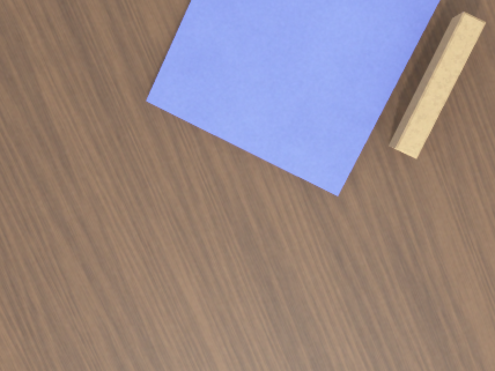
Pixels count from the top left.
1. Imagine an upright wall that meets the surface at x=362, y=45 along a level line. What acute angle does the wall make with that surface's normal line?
0 deg
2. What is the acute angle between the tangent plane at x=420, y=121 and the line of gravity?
90 deg
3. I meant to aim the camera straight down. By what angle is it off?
8 deg
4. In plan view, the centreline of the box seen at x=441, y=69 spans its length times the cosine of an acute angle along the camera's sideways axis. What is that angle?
65 deg
